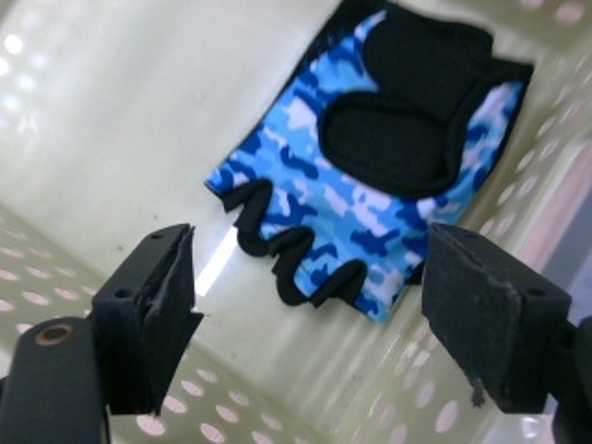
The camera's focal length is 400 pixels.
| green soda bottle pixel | not in the image |
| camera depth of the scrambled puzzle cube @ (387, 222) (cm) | not in frame |
